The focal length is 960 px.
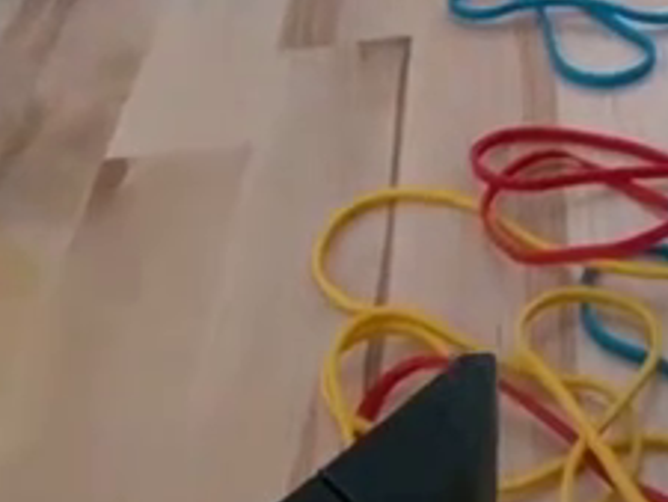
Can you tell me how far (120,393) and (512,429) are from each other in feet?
0.298

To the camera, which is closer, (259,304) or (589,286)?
(589,286)

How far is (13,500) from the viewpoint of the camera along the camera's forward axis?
21.8cm

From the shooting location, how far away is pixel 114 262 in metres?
0.262

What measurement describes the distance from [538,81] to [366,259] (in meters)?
0.077

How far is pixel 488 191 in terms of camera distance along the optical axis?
24.1 cm

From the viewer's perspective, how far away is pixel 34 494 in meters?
0.218

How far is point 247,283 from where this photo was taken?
0.244 meters

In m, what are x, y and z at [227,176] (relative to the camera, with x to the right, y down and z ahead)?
(-0.028, -0.020, 0.273)

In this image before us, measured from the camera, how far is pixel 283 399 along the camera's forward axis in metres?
0.217

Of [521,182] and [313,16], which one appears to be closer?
[521,182]

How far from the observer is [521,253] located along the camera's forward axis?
0.224 m

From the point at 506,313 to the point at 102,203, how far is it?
0.399ft

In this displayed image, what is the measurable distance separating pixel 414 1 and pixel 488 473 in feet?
0.795

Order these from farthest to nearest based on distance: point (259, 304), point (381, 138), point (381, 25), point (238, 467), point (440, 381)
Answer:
point (381, 25) → point (381, 138) → point (259, 304) → point (238, 467) → point (440, 381)

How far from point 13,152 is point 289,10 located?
0.095 m

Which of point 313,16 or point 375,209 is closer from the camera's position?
point 375,209

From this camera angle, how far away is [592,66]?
10.48 inches

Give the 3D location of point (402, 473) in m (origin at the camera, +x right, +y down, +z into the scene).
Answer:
(0.006, 0.017, 0.076)

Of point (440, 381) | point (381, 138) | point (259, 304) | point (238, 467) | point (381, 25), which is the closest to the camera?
point (440, 381)

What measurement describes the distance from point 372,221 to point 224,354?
1.95 inches

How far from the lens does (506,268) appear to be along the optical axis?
22.4 centimetres

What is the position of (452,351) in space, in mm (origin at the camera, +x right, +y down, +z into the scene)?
(27, 22, 211)
